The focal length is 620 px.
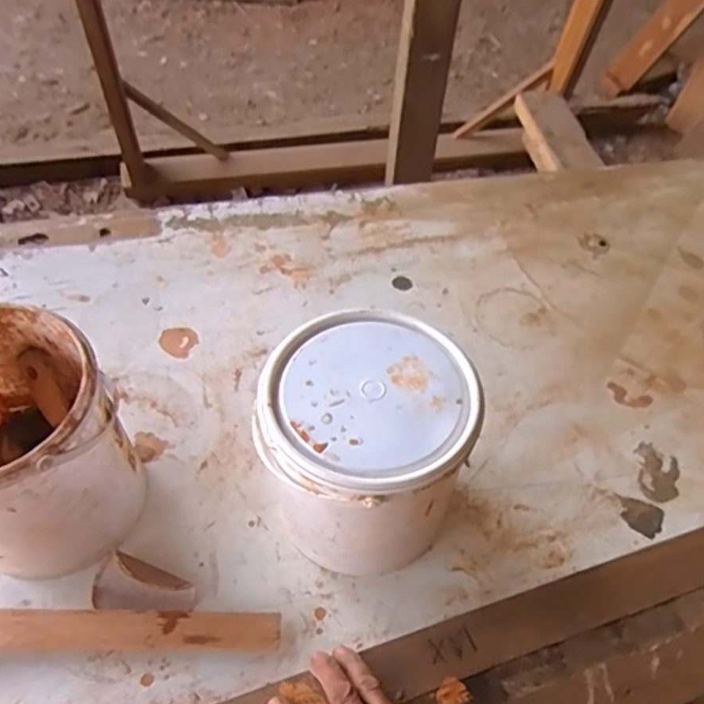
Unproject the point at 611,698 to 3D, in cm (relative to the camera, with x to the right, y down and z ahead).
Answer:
(21.8, 29.0, 48.1)

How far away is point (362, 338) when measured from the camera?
0.54m

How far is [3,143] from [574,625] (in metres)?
2.42

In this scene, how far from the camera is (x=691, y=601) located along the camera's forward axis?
0.54m

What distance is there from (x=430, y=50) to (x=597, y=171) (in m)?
0.73

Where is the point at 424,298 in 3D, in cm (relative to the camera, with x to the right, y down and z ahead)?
(9.7, -6.7, 83.5)

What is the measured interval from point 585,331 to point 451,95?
2.20 m

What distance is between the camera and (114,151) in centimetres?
224.6

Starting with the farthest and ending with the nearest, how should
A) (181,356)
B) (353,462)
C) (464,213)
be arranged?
1. (464,213)
2. (181,356)
3. (353,462)

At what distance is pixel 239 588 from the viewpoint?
581mm

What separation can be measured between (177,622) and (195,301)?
412 millimetres

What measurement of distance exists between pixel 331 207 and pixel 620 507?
570 millimetres

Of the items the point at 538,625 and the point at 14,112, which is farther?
the point at 14,112

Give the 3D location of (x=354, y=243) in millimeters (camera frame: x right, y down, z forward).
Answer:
(5, -147, 891)

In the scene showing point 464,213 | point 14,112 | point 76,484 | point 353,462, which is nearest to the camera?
point 353,462

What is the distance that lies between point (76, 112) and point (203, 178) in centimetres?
66.4

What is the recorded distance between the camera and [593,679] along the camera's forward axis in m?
0.49

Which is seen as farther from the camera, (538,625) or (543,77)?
(543,77)

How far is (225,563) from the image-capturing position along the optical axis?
59.7 cm

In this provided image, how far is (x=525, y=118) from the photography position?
1196 mm

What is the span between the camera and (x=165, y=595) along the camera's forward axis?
0.56 metres

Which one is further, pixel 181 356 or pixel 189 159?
pixel 189 159

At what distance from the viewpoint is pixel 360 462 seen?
46.1cm
